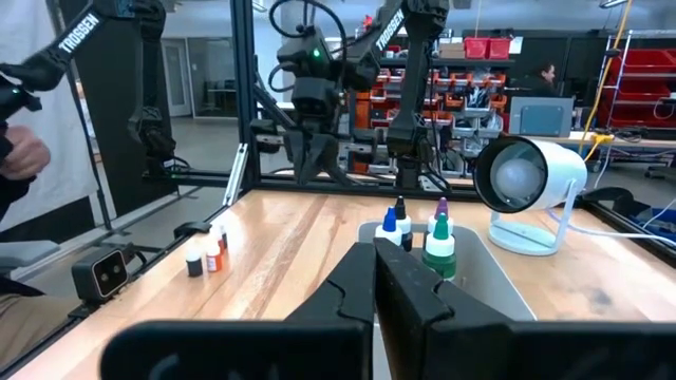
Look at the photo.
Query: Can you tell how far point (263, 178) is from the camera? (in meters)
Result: About 0.821 m.
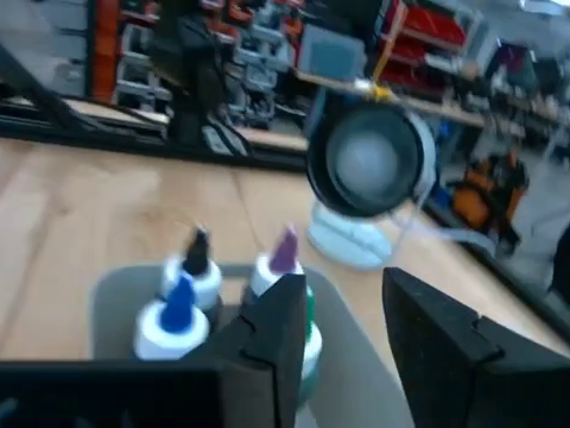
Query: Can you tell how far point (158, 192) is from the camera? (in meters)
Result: About 0.453 m.
